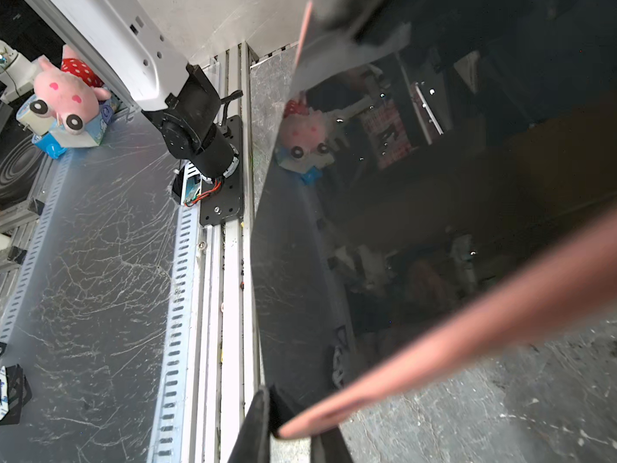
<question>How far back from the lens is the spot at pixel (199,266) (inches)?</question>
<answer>Approximately 15.7 inches</answer>
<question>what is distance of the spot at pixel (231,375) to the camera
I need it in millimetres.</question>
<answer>Approximately 325 millimetres</answer>
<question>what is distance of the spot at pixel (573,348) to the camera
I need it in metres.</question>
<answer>Approximately 0.249 metres</answer>
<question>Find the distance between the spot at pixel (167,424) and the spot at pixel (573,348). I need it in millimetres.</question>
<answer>Approximately 401 millimetres</answer>
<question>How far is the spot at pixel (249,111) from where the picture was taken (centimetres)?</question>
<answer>Approximately 52.5 centimetres</answer>
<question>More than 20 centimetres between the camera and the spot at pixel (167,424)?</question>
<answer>Yes</answer>
